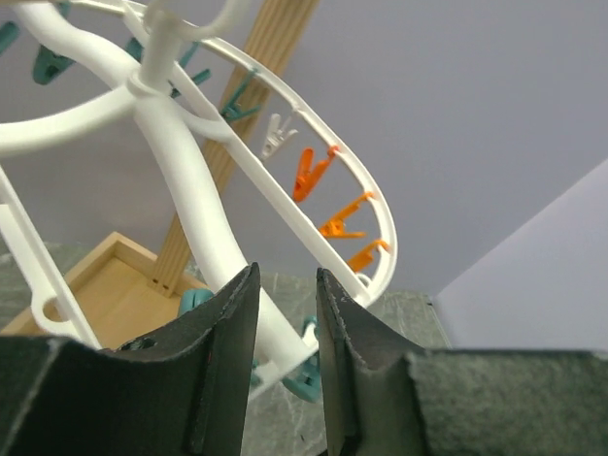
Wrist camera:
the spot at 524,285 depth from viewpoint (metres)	0.92
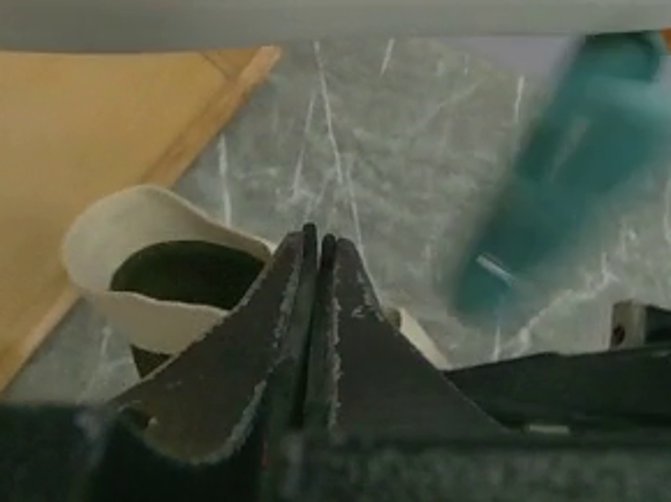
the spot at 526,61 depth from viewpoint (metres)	0.86
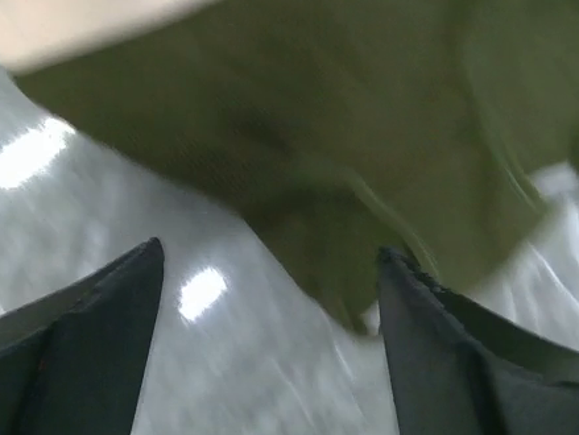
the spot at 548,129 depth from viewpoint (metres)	0.27
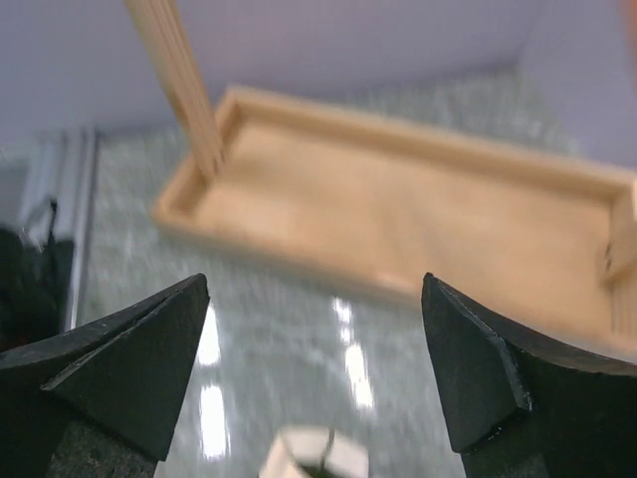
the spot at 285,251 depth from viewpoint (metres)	0.44
